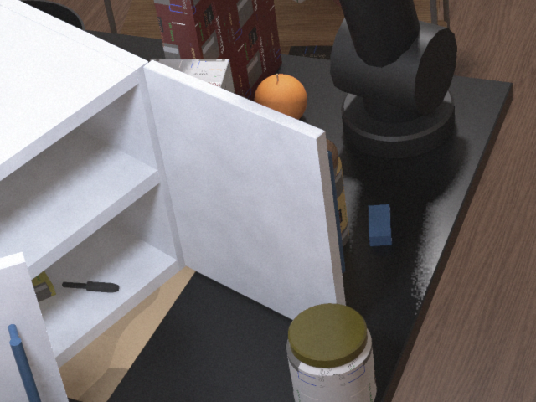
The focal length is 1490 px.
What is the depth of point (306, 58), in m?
2.00
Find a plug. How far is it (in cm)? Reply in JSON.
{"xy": [93, 286], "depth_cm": 167.4}
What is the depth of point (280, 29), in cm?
267.4
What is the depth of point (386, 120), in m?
1.82
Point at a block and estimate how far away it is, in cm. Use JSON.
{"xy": [379, 225], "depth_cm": 171.4}
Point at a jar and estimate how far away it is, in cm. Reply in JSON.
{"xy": [331, 356], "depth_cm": 145.7}
